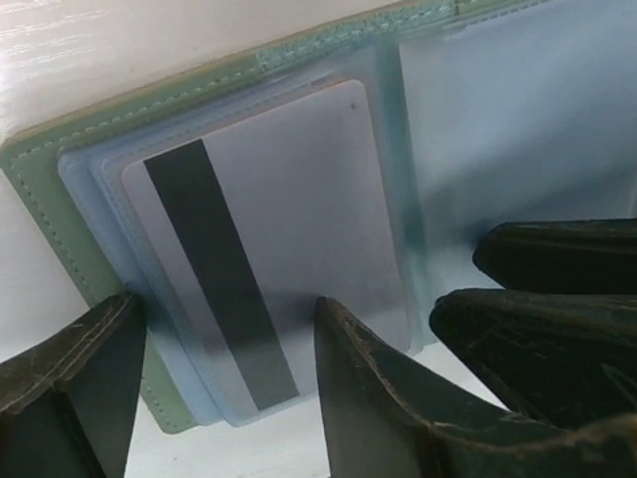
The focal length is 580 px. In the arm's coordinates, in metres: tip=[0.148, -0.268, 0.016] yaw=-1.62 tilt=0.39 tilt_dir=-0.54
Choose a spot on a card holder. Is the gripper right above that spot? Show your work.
Card holder: pixel (305, 174)
Going straight down, the gripper lands at: (225, 302)
Gap right in the image: about 0.019 m
Gap up in the image: about 0.035 m
Image right, in the arm's axes = (cos(yaw), sin(yaw)) = (cos(-1.62), sin(-1.62)) = (-0.049, -0.999)
Image up, in the arm's axes = (-sin(yaw), cos(yaw)) = (0.999, -0.049)
Move = gap right * image right + gap up * image up = 0.019 * (-0.049, -0.999) + 0.035 * (0.999, -0.049) = (0.034, -0.021) m
New position = tip + move = (0.148, -0.268) + (0.034, -0.021) = (0.182, -0.289) m
Distance to move = sqrt(0.034^2 + (-0.021)^2) = 0.040 m
Lined up (within 0.02 m)? 0.040 >= 0.02, so no
